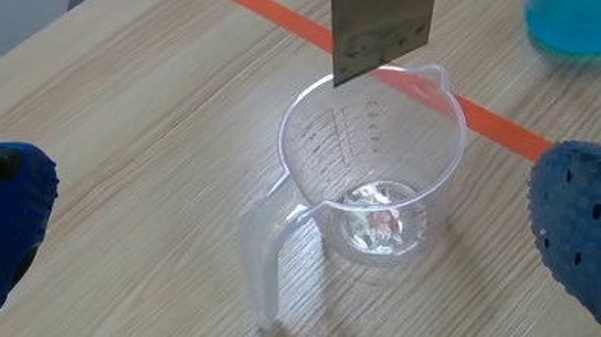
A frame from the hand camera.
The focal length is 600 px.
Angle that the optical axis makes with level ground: 52°
